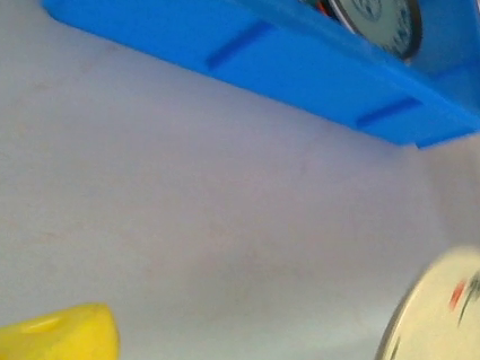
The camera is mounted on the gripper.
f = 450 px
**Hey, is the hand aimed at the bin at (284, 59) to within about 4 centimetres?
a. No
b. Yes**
b. Yes

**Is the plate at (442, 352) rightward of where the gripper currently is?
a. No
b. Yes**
b. Yes

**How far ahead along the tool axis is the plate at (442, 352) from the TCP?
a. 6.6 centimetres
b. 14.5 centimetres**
a. 6.6 centimetres

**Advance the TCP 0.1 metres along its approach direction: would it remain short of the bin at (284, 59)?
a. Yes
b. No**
a. Yes

